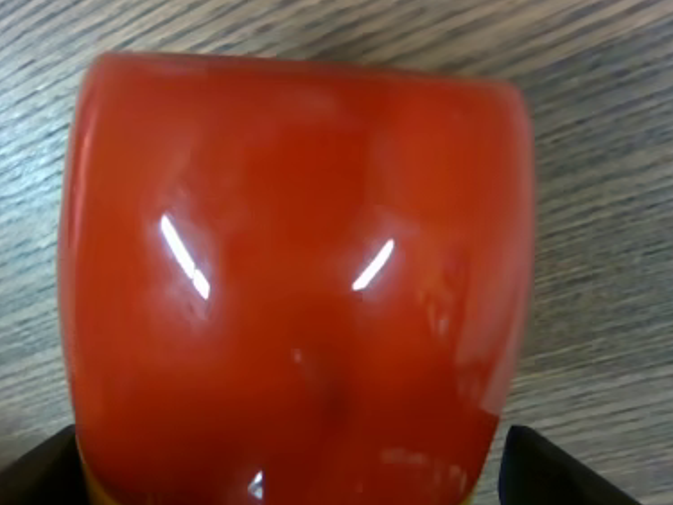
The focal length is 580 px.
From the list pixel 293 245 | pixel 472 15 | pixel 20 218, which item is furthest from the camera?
pixel 20 218

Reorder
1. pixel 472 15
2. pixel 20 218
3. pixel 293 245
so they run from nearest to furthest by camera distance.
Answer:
pixel 293 245 < pixel 472 15 < pixel 20 218

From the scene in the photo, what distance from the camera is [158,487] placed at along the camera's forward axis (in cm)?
7.3

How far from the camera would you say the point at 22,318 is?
0.130 metres

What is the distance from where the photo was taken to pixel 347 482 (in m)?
0.073

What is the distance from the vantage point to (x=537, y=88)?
0.103 metres

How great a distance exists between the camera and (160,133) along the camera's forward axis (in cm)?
6.7

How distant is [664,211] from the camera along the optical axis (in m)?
0.104

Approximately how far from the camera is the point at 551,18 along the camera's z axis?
0.100 metres

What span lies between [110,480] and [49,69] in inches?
3.34

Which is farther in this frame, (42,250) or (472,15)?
(42,250)

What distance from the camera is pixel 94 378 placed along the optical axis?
72 millimetres

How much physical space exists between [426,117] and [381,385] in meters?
0.033

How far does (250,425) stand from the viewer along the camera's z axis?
0.229ft

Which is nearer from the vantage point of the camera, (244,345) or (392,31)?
(244,345)

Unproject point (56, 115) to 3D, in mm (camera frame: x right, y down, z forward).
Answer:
(-59, -29, 118)

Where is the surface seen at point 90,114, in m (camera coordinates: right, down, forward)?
(-0.031, -0.018, 0.071)

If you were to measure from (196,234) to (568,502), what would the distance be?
0.184ft

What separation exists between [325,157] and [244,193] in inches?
0.40

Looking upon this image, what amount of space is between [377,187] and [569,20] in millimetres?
57

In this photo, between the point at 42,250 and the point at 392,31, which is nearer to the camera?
the point at 392,31

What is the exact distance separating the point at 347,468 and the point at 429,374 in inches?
0.61

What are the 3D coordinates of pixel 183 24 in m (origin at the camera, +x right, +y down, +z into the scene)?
(-0.030, -0.044, 0.110)
